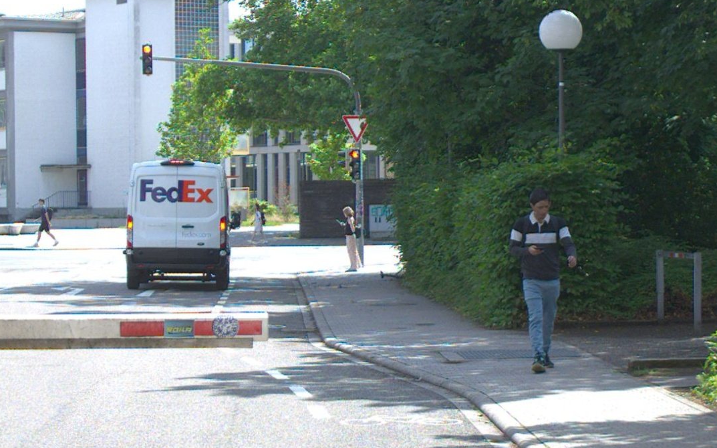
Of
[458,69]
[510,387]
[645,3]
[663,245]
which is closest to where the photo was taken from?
[510,387]

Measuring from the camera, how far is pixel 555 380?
65.3 feet

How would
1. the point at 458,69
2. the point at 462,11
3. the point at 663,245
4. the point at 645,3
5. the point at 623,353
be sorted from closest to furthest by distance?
the point at 623,353 < the point at 645,3 < the point at 663,245 < the point at 458,69 < the point at 462,11

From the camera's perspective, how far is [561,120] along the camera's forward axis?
34.2 metres

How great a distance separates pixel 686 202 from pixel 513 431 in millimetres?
20242

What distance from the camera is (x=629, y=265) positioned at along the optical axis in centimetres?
2804

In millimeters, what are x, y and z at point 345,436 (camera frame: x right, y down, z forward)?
(-89, 1463, 15876)

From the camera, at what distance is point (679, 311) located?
27663 millimetres

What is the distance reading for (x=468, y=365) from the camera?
2223cm

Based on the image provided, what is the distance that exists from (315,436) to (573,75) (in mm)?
18633

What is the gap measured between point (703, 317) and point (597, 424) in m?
12.2

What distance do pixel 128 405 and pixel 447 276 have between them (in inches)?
918

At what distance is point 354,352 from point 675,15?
9166 millimetres

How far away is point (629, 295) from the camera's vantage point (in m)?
28.3

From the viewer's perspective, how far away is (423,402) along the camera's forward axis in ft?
60.9

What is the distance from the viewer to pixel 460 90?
35.3m

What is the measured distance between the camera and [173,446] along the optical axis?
15.0m

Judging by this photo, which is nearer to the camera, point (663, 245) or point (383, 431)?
point (383, 431)

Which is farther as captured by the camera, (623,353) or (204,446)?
(623,353)

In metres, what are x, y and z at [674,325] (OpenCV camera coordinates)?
(3.80, 1.21, 27.67)

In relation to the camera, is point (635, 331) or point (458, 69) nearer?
point (635, 331)

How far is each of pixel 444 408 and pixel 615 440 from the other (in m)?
3.25

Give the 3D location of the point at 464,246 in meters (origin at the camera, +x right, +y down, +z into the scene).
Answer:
(1.64, 0.35, 35.47)
